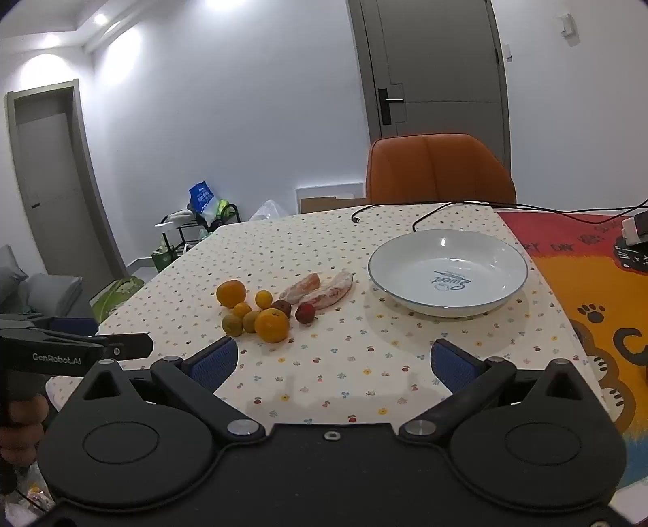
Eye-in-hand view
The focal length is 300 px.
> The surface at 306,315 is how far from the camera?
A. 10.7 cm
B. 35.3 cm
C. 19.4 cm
B
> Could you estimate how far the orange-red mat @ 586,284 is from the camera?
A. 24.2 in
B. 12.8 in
B
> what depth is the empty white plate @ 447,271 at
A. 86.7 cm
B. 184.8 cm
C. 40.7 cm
C
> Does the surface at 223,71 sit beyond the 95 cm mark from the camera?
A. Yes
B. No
A
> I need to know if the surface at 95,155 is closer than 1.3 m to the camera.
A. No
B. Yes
A
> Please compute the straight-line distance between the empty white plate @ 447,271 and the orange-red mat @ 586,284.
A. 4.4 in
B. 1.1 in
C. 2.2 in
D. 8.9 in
D
